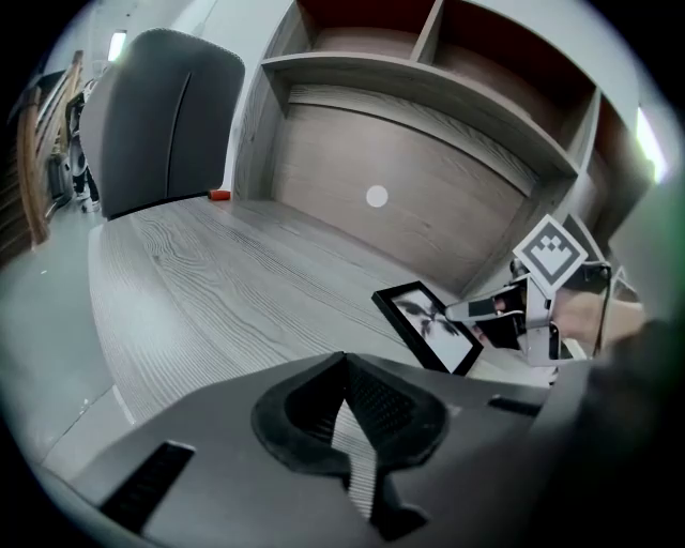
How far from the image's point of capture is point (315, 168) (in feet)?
1.20

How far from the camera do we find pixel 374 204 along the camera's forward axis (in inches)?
14.01

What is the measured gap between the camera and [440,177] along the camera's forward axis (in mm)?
275

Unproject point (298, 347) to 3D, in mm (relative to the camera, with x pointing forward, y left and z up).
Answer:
(138, 40, -68)

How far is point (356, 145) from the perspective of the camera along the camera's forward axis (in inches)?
12.05

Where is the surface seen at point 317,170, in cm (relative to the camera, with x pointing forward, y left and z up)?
(36.6, 6.2, 26.1)

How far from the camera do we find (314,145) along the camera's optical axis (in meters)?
0.34

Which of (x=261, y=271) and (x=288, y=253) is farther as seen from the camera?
(x=288, y=253)

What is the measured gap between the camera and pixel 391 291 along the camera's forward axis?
23.3cm

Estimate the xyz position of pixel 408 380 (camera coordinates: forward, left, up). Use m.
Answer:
(0.063, -0.031, -0.049)

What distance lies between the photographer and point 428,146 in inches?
10.02

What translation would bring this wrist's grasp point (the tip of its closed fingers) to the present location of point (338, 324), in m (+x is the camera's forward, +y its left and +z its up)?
(0.063, 0.011, -0.003)

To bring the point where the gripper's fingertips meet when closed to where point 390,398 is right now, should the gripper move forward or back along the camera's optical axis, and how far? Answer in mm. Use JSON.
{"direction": "back", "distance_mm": 48}

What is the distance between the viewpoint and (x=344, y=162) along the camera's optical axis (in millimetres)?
334

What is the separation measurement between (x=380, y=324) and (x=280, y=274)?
0.14 meters

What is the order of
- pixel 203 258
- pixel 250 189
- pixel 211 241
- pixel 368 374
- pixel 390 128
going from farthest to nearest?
pixel 250 189, pixel 390 128, pixel 211 241, pixel 203 258, pixel 368 374

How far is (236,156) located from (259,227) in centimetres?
20.1

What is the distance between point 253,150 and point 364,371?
48.1cm

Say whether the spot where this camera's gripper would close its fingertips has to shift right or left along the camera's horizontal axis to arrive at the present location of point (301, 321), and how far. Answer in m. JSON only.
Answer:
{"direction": "left", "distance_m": 0.050}

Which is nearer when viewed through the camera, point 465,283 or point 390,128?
point 390,128

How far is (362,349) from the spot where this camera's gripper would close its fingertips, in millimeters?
55

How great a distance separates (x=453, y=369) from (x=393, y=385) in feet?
0.49

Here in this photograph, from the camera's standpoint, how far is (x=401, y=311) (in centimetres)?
20.6

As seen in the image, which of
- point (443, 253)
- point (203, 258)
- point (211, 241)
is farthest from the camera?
point (443, 253)

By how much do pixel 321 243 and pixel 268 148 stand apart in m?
0.31

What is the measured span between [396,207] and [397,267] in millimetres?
136

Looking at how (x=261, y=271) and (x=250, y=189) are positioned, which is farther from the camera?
(x=250, y=189)
